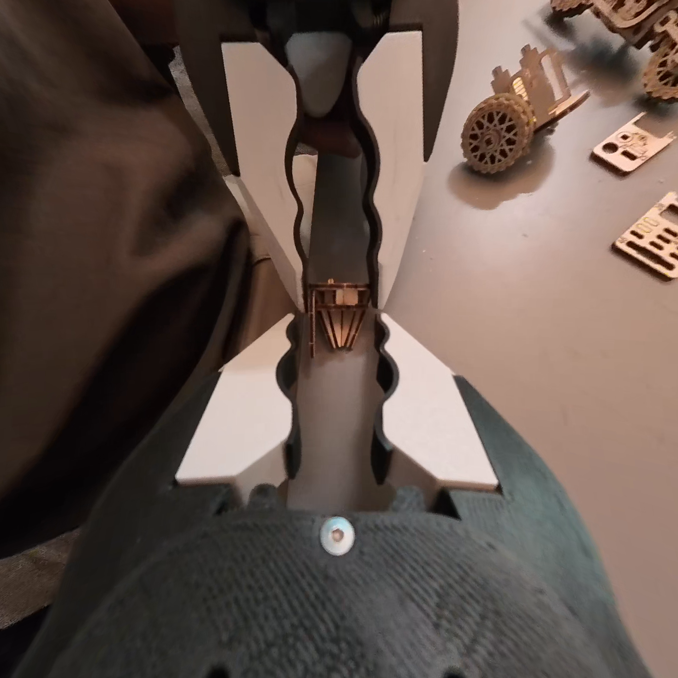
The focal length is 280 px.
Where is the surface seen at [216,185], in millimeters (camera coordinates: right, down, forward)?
(-108, -136, 252)

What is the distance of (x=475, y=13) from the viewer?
0.646ft

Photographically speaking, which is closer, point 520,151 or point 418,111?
point 418,111

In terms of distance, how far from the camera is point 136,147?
196mm

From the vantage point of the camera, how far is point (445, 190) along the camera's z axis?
16.8 cm

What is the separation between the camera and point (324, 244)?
0.178 m

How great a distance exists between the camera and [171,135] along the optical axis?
21.7 centimetres

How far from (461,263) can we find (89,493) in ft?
0.931

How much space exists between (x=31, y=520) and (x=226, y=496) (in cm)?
23.1

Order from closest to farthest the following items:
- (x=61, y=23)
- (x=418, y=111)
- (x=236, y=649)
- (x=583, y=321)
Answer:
(x=236, y=649) → (x=418, y=111) → (x=583, y=321) → (x=61, y=23)

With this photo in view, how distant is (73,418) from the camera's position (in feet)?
0.540

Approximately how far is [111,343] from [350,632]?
0.187m

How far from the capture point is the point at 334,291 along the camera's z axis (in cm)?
14.7

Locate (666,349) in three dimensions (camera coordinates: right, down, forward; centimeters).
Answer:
(14.2, 0.4, 12.3)

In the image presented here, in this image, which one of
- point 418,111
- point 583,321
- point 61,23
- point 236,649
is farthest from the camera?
point 61,23

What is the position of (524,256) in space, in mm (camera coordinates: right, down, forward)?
(96, -43, 148)

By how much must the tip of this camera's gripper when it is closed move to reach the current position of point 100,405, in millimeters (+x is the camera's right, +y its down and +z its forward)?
(-150, 56, 26)

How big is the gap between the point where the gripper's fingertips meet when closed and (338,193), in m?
0.088

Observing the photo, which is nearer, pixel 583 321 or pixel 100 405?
pixel 583 321

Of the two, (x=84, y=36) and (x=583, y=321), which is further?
(x=84, y=36)

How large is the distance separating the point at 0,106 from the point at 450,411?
0.248 meters

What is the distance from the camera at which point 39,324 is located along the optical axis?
0.146m

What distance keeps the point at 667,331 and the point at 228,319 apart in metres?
0.260

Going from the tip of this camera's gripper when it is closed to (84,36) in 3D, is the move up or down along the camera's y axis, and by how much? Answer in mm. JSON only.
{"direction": "up", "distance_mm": 174}

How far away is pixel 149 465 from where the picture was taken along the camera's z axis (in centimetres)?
6.5

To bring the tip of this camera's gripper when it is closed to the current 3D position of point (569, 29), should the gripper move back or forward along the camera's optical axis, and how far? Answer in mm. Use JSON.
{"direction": "forward", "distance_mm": 24}

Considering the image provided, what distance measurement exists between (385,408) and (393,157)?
3.87 inches
